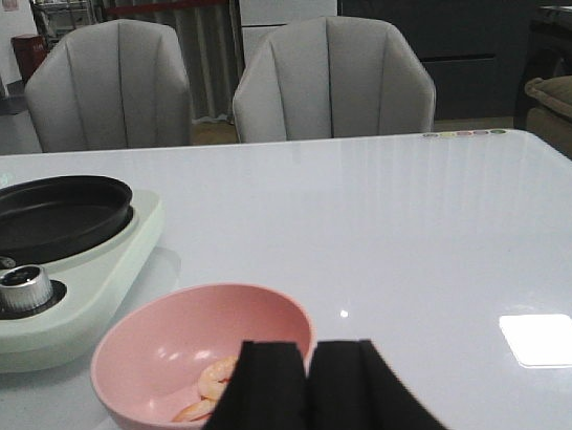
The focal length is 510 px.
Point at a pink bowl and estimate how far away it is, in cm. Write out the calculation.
Position in the image: (150, 359)
Endpoints: (111, 415), (280, 293)
Apparent size = √((280 - 111)² + (415 - 293)²) = 208 px
True size ≈ 13.7 cm
Depth = focal length × true size / apparent size = 510 × 13.7 / 208 = 33.6 cm
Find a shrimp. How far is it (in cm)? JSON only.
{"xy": [213, 380], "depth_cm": 35.3}
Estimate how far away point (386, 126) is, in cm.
129.3
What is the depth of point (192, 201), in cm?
68.7
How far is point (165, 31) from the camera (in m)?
1.529
